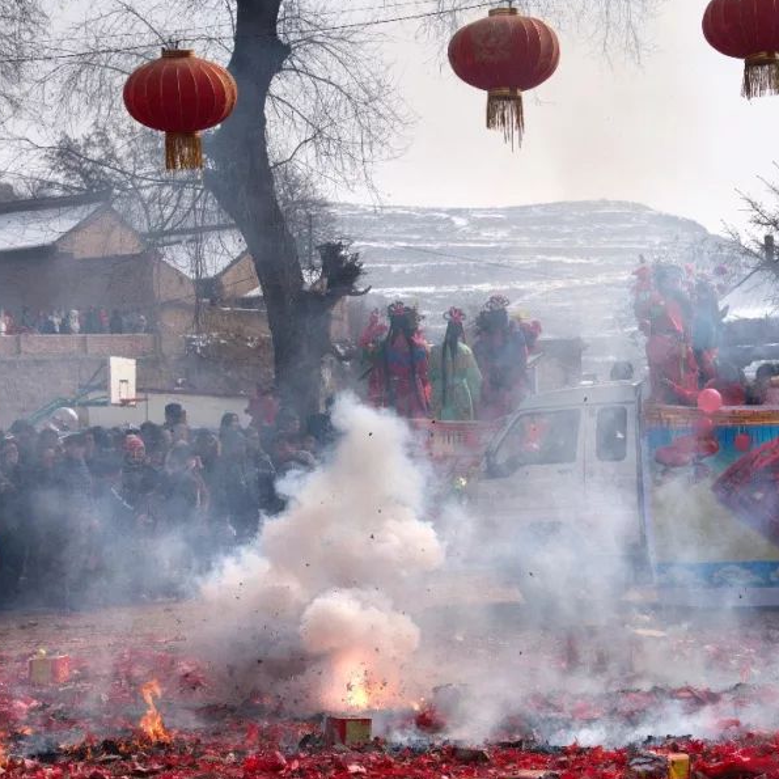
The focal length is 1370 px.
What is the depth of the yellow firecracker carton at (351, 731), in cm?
741.8
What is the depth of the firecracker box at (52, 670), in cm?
1004.7
